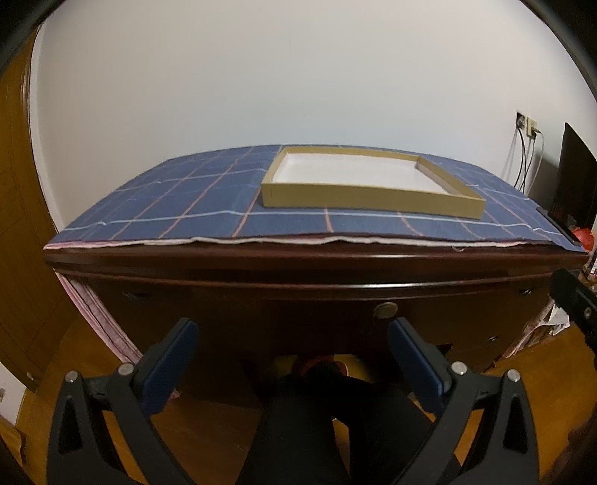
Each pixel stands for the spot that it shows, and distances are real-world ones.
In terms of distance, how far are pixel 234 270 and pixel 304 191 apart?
97 millimetres

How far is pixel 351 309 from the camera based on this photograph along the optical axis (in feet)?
0.667

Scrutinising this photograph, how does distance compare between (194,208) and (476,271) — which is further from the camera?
(194,208)

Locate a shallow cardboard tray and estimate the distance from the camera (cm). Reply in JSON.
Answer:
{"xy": [373, 202], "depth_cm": 21.0}

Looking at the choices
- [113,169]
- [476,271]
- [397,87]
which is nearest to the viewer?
[476,271]

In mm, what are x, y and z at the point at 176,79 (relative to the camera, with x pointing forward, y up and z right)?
(460, 504, -332)

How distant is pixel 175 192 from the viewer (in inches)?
11.63

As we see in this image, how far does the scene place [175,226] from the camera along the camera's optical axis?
20.6 centimetres

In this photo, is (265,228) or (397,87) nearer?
(265,228)

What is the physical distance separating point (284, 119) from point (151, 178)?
370 millimetres

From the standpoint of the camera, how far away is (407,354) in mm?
73

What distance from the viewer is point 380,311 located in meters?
0.203

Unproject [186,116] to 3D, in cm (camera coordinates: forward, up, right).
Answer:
(53.5, 40.2, -30.7)

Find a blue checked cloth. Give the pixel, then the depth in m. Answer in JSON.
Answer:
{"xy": [179, 209], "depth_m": 0.241}

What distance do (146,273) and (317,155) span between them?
36.4 cm

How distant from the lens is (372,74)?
44.0 centimetres

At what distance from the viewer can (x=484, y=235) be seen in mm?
170

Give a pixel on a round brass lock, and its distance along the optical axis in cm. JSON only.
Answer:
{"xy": [385, 310], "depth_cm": 20.1}

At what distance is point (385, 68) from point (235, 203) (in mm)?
573

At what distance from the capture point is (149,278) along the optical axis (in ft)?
0.674
